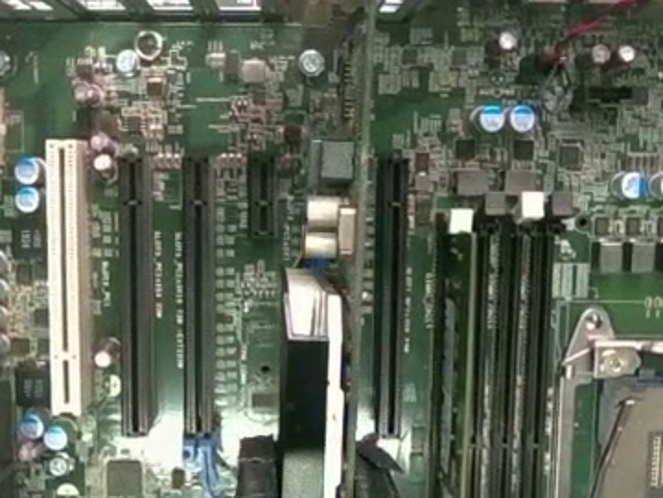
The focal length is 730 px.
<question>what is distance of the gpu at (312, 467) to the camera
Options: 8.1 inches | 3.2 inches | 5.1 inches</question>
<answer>5.1 inches</answer>
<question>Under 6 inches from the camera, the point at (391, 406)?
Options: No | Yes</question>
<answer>No</answer>
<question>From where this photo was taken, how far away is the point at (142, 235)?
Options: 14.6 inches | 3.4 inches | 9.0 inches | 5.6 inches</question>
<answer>9.0 inches</answer>
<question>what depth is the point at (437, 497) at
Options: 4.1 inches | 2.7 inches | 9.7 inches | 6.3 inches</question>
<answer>9.7 inches</answer>
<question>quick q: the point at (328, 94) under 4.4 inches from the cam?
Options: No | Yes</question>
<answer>No</answer>
